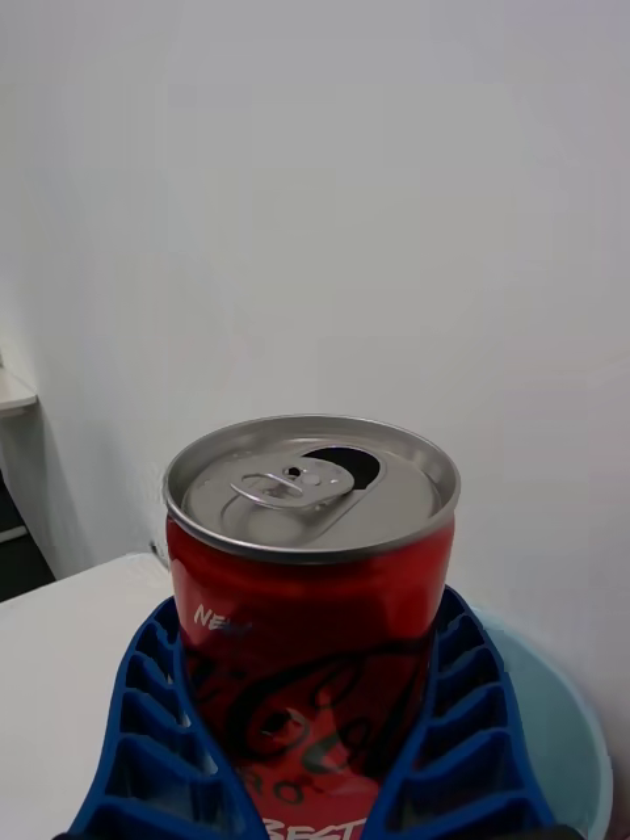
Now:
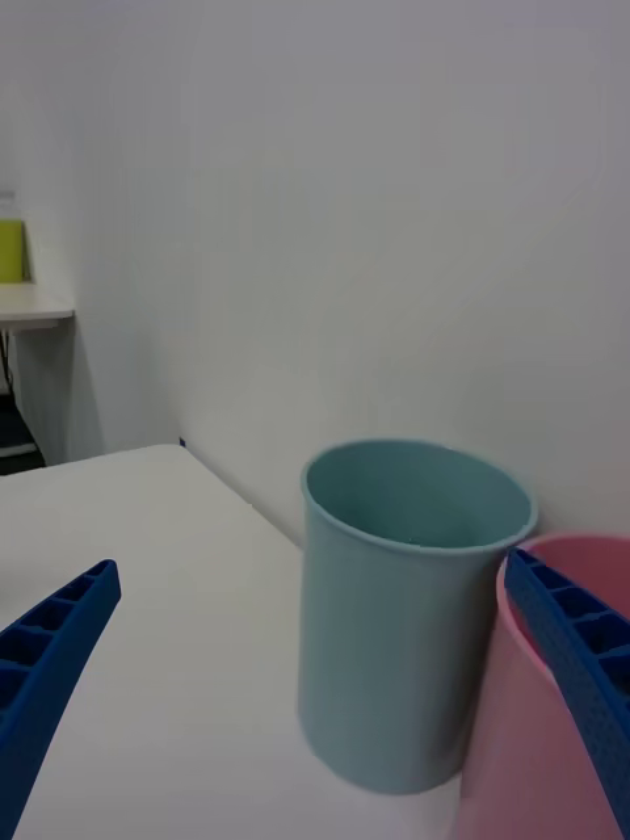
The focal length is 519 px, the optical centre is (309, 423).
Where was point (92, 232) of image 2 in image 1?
[42, 316]
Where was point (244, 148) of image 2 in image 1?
[167, 223]
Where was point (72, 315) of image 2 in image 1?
[36, 401]
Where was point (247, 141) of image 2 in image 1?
[168, 214]
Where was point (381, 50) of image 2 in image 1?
[298, 94]
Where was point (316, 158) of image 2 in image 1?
[243, 231]
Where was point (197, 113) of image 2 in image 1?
[116, 186]
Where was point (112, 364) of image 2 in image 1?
[78, 453]
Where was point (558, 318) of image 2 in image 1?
[590, 447]
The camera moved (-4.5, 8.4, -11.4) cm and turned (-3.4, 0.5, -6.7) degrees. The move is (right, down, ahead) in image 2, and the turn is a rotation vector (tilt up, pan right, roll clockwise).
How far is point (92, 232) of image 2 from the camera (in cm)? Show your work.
Match in image 1: (42, 316)
Lens distortion: small
Without the rotation = (42, 316) rotated by (3.4, -0.5, 6.7) degrees = (48, 251)
Shift in x = 48 − 92 = -44 px
Pixels from centre = 48 − 309 = -261 px
Depth = (focal length × move right − pixels from centre × move ahead) ÷ shift = (519 × (-4.5) − (-261) × (-11.4)) ÷ (-44) = (-2335.5 − 2975.4) ÷ (-44) = -5310.9 ÷ (-44) = 120.7 cm
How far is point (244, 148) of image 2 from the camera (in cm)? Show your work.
Match in image 1: (167, 223)
Lens distortion: small
Without the rotation = (167, 223) rotated by (3.4, -0.5, 6.7) degrees = (185, 170)
Shift in x = 185 − 244 = -59 px
Pixels from centre = 185 − 309 = -124 px
Depth = (focal length × move right − pixels from centre × move ahead) ÷ shift = (519 × (-4.5) − (-124) × (-11.4)) ÷ (-59) = (-2335.5 − 1413.6) ÷ (-59) = -3749.1 ÷ (-59) = 63.5 cm
